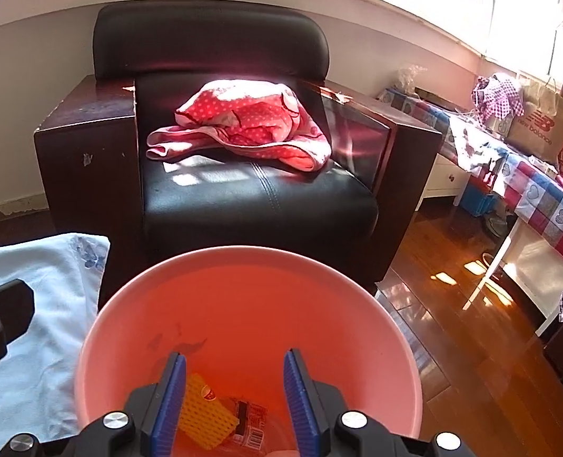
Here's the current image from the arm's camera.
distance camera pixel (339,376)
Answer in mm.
About 265 millimeters

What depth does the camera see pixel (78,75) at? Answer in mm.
About 906 millimeters

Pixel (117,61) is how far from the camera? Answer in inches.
About 31.6 inches

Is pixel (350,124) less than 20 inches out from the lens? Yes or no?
No

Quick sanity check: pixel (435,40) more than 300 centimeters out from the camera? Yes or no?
No

